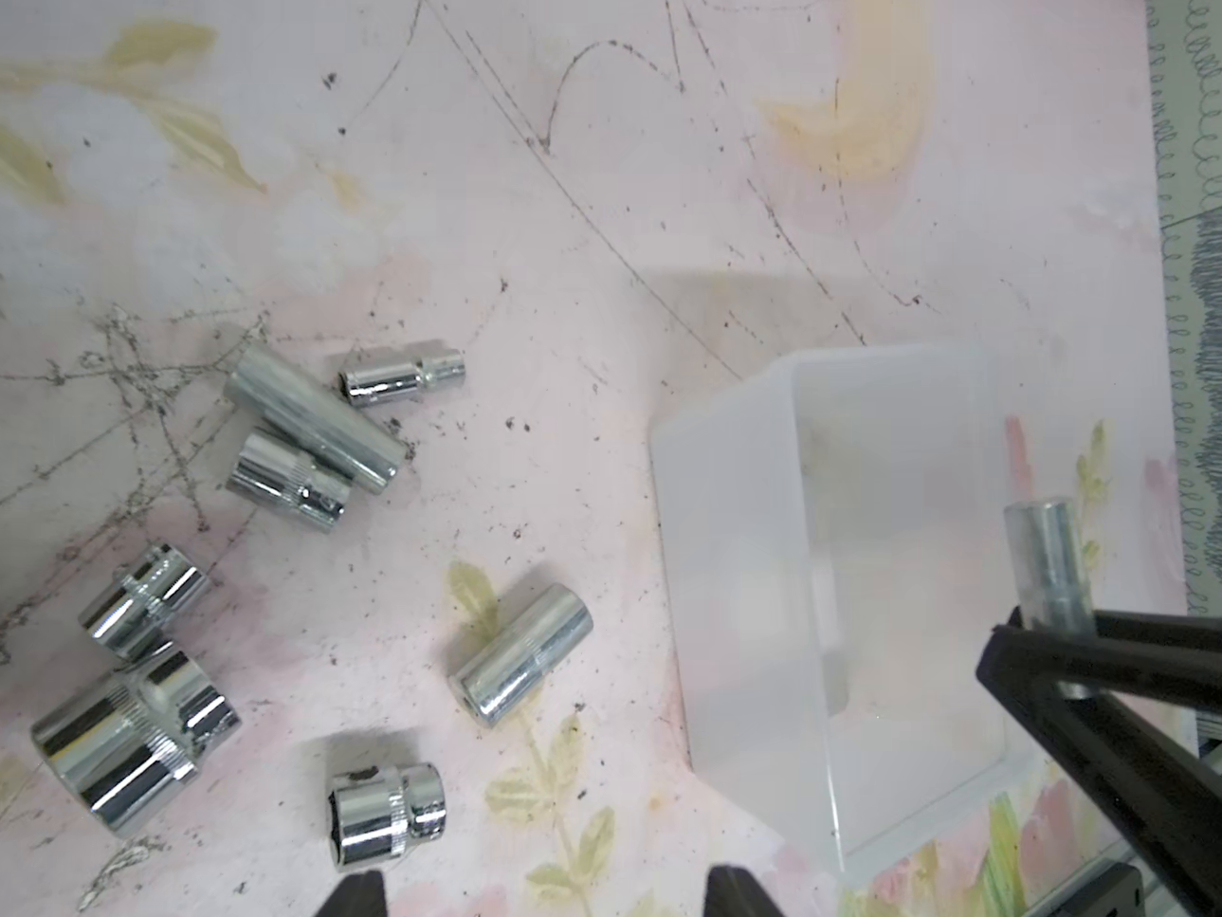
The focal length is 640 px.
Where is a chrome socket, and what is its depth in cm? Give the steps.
Pixel: (383, 800)
Edges: (330, 822), (445, 806)
Size in the image = √((445 − 330)² + (822 − 806)²) = 116 px
Actual size ≈ 3.1 cm
Depth = focal length × actual size ÷ size in the image = 640 × 3.1 ÷ 116 = 17.1 cm
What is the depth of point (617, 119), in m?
0.24
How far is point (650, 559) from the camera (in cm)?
24.2
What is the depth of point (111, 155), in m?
0.16
